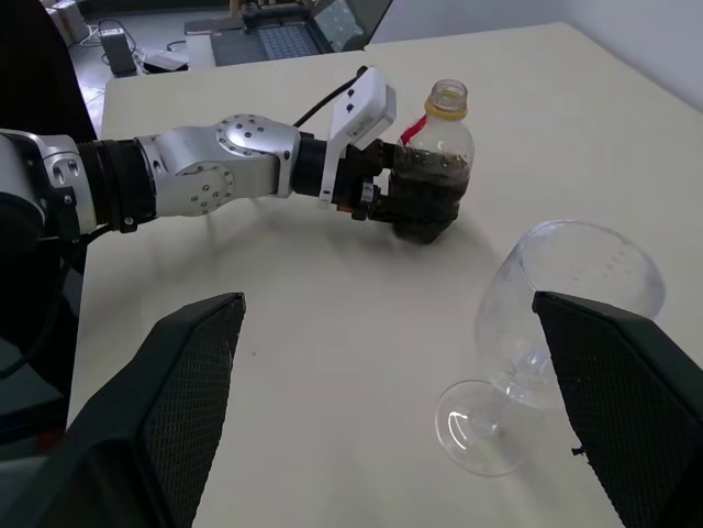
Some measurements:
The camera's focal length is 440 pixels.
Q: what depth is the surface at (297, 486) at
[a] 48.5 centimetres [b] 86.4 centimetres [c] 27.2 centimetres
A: c
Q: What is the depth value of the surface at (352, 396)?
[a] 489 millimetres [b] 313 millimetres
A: b
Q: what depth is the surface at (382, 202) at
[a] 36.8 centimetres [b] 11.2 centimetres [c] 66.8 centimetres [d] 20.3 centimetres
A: a
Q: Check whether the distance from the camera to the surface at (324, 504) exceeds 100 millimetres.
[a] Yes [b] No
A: a
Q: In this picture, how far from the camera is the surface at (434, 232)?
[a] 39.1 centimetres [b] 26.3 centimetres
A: a
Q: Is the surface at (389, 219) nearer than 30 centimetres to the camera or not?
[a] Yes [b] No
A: b
